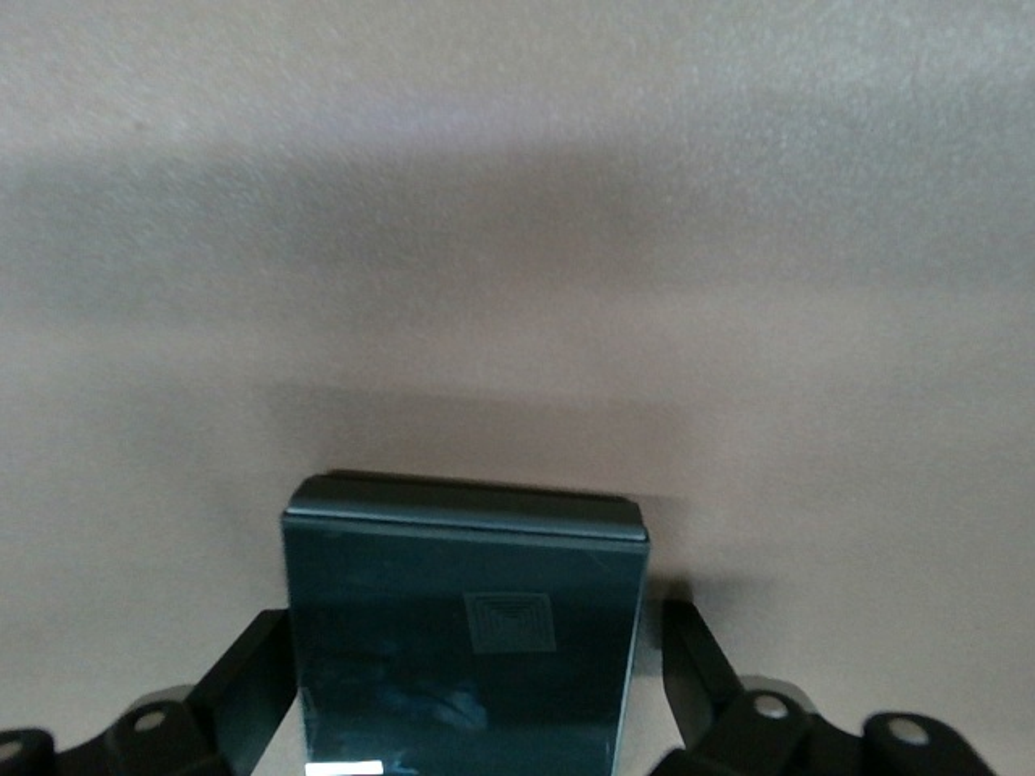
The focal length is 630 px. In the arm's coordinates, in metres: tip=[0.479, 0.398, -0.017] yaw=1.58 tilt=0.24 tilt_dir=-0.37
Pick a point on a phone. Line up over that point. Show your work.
Phone: at (466, 641)
Where the gripper would land: (480, 618)
Error right in the picture ≈ 0.002 m
Error up in the picture ≈ 0.021 m (as if seen from straight overhead; perspective puts the point's pixel below the landing spot)
Picture right, in the arm's axes = (cos(yaw), sin(yaw)) = (cos(1.58), sin(1.58)) = (-0.009, 1.000)
Picture up, in the arm's axes = (-sin(yaw), cos(yaw)) = (-1.000, -0.009)
Move = error right · picture right + error up · picture up = 0.002 · (-0.009, 1.000) + 0.021 · (-1.000, -0.009) = (-0.021, 0.002) m
Goal = tip + move = (0.479, 0.398) + (-0.021, 0.002) = (0.458, 0.400) m
Length of the move = √((-0.021)² + 0.002²) = 0.021 m
Lined up already (within 0.02 m)? 0.021 ≥ 0.02, so no
